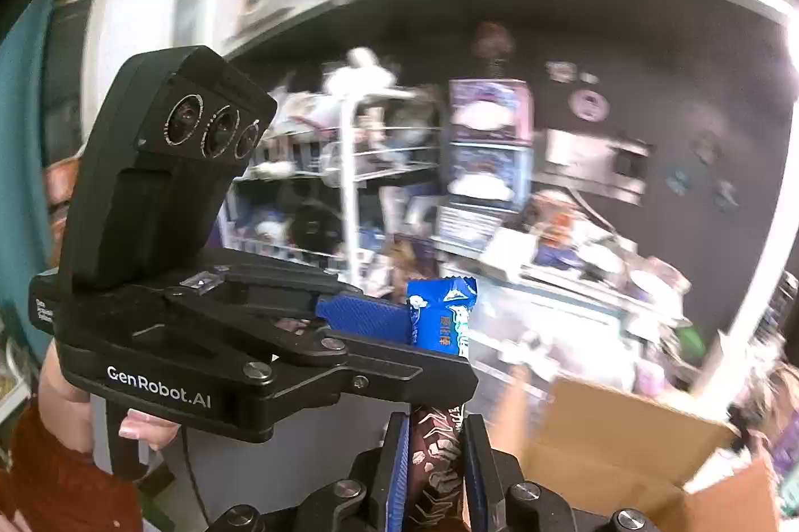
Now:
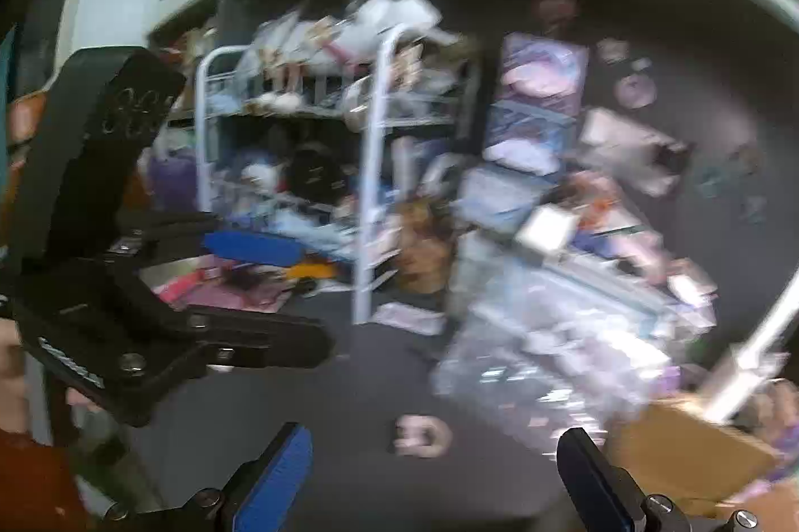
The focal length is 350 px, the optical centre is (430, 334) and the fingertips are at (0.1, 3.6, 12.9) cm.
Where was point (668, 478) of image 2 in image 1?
[616, 461]
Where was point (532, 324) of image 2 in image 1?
[502, 336]
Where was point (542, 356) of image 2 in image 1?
[515, 365]
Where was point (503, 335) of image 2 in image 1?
[483, 349]
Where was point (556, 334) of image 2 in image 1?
[524, 343]
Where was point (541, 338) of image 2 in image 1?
[513, 348]
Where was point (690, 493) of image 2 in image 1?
[644, 478]
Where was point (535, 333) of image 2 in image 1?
[506, 344]
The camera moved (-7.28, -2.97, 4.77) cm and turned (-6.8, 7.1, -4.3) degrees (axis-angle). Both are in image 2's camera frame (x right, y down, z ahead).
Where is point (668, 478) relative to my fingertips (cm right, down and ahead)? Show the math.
In image 1: (616, 461)
Lens distortion: too large to triangulate
Estimated depth: about 18.7 cm
Right of the camera: about 16.7 cm
Down from the camera: about 10.1 cm
Offset = (right, down, depth) - fingertips = (16.7, 10.1, 18.7) - (0.1, 3.6, 12.9) = (16.6, 6.5, 5.8) cm
If I closed now, would that point be between the fingertips? no
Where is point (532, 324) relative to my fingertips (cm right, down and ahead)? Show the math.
In image 1: (502, 336)
Lens distortion: small
Corrected for the turn = (502, 336) rotated by (6.8, -7.1, 4.3) degrees = (459, 298)
Shift in x = 459 - 532 = -73 px
Pixels from centre = 459 - 430 = 29 px
Depth = (focal length * move right - pixels from centre * move ahead) / shift = (350 * (-7.28) - 29 * 4.77) / (-73) = (-2548 - 138.33) / (-73) = -2686.33 / (-73) = 36.8 cm
Right of the camera: about 11.1 cm
Down from the camera: about -1.0 cm
Offset = (right, down, depth) - fingertips = (11.1, -1.0, 36.8) - (0.1, 3.6, 12.9) = (11.0, -4.6, 23.9) cm
If I closed now, would that point be between the fingertips? no
